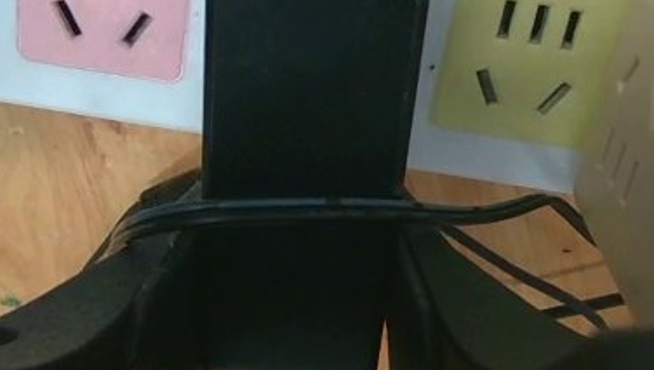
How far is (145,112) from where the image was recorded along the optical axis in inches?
5.99

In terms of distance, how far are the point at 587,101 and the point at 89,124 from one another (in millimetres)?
118

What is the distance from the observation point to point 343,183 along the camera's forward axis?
114mm

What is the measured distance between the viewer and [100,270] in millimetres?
96

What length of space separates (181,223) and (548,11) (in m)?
0.078

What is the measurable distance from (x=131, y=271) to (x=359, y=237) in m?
0.037

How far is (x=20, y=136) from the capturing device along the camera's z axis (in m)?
0.190

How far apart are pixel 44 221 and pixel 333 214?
11.6 centimetres

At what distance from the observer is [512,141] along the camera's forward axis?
15.2 centimetres

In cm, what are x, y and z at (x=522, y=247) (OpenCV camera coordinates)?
(5.1, 1.6, 19.9)

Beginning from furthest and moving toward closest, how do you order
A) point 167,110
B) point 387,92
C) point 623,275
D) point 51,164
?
point 51,164, point 167,110, point 623,275, point 387,92

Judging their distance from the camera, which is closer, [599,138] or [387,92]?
[387,92]

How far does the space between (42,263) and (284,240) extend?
0.391 feet

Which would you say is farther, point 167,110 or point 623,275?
point 167,110

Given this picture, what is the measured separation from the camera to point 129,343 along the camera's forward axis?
7.5cm

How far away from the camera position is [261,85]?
10.7cm

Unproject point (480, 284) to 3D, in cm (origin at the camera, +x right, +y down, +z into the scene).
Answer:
(2.0, 1.2, 9.7)

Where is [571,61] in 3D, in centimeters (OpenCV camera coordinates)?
(4.7, -2.4, 14.2)

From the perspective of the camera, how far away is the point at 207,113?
0.110m

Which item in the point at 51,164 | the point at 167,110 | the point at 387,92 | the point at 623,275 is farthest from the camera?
the point at 51,164

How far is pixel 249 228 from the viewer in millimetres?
118

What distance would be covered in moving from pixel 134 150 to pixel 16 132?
0.030m

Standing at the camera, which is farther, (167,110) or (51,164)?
(51,164)
